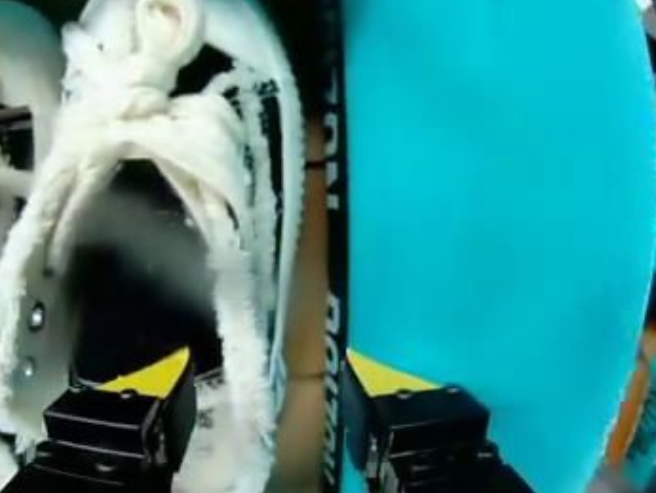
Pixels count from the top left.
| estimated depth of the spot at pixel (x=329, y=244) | 18.5 cm. |
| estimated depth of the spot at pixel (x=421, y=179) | 11.6 cm. |
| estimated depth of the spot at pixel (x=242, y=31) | 12.3 cm. |
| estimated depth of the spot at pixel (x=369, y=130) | 14.1 cm. |
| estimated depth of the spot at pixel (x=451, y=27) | 8.9 cm. |
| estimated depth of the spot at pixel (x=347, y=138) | 15.8 cm. |
